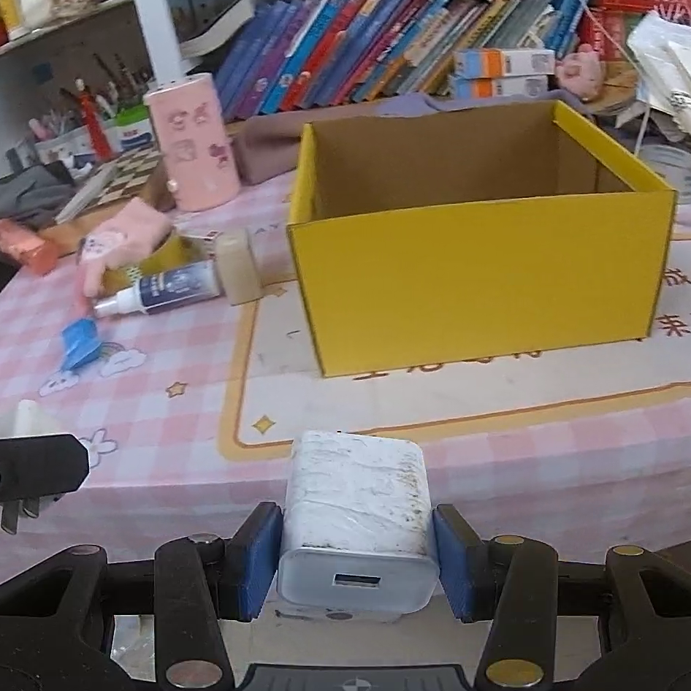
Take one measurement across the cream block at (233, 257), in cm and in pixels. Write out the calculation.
True size ≈ 6.3 cm
Edge pixels: (226, 231), (246, 302)
Size in pixels = √((246 − 226)² + (302 − 231)²) = 74 px
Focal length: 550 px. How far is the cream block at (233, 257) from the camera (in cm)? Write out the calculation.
Depth = focal length × true size / size in pixels = 550 × 6.3 / 74 = 46.8 cm
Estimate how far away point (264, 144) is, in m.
0.674
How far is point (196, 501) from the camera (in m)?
0.323
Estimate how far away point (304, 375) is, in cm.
37.4
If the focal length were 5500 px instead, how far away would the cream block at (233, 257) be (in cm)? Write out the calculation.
Depth = focal length × true size / size in pixels = 5500 × 6.3 / 74 = 468.2 cm
